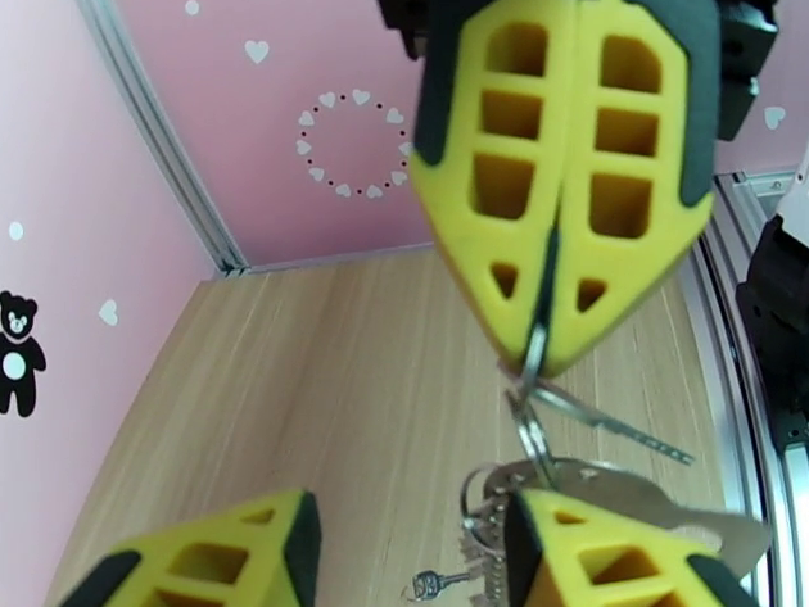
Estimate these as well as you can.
The end effector points straight at the thin metal key at column 428, row 585 after shifting 0.014 metres to the right and 0.323 metres down.
For the fingertips to be even with the thin metal key at column 428, row 585, the arm must advance 0.143 metres.
